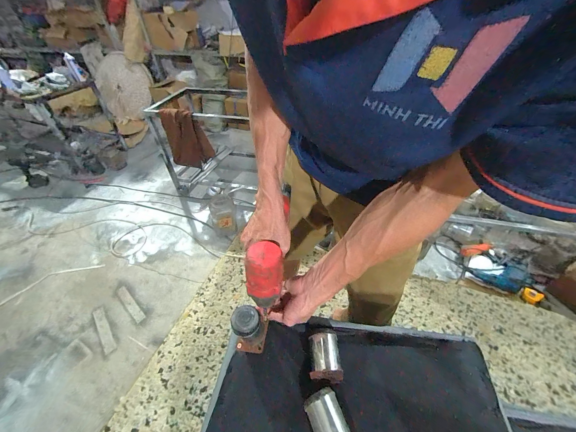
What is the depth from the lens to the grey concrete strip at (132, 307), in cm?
122.7
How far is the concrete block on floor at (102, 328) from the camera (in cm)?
113.7
